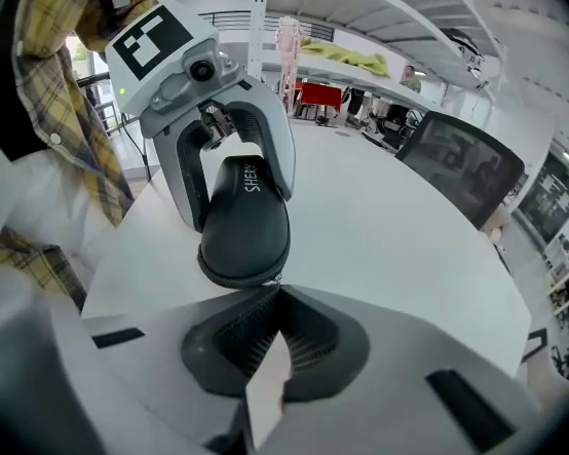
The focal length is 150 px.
- shallower of the spot at pixel (381, 113) and the spot at pixel (378, 143): spot at pixel (378, 143)
- shallower of the spot at pixel (167, 92) and the spot at pixel (344, 277): spot at pixel (167, 92)
- shallower of the spot at pixel (388, 98) and the spot at pixel (318, 209): spot at pixel (318, 209)
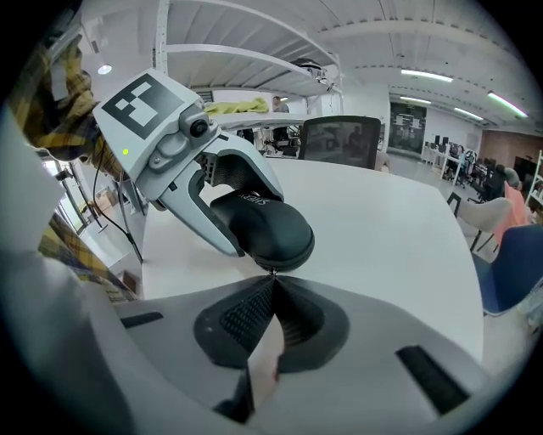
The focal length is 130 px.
- shallower of the spot at pixel (165, 274) and the spot at pixel (355, 192): spot at pixel (165, 274)
- shallower of the spot at pixel (304, 195) and the spot at pixel (183, 173): spot at pixel (183, 173)
- shallower of the case near (263, 228) and the spot at pixel (304, 162): case near (263, 228)
